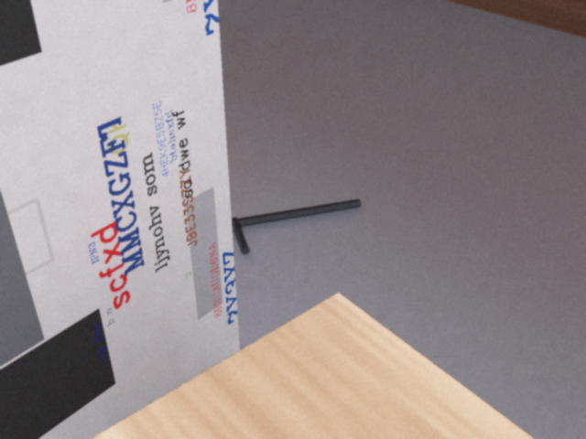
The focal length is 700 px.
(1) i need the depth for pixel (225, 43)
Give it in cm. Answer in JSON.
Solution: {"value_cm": 39.9}
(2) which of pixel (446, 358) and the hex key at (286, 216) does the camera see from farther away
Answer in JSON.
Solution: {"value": "hex key at (286, 216)"}
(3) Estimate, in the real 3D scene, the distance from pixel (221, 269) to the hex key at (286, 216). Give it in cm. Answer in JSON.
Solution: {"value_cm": 9.3}
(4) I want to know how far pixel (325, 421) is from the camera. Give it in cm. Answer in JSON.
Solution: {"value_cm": 11.6}
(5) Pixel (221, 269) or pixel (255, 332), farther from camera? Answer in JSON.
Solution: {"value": "pixel (255, 332)"}
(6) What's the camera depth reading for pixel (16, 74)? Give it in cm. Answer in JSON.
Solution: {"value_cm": 10.7}
